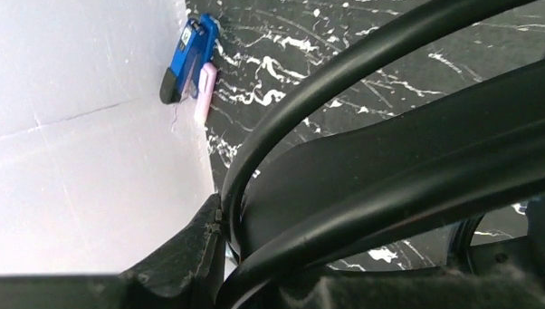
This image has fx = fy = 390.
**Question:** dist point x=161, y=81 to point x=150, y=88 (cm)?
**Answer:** 2.1cm.

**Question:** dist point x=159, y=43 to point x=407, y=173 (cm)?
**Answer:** 56.8cm.

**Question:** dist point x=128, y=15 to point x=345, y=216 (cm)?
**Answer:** 55.1cm.

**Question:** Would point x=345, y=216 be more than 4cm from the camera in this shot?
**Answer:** Yes.

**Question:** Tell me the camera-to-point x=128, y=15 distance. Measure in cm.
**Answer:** 53.3cm.

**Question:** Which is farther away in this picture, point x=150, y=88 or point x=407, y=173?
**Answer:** Point x=150, y=88.

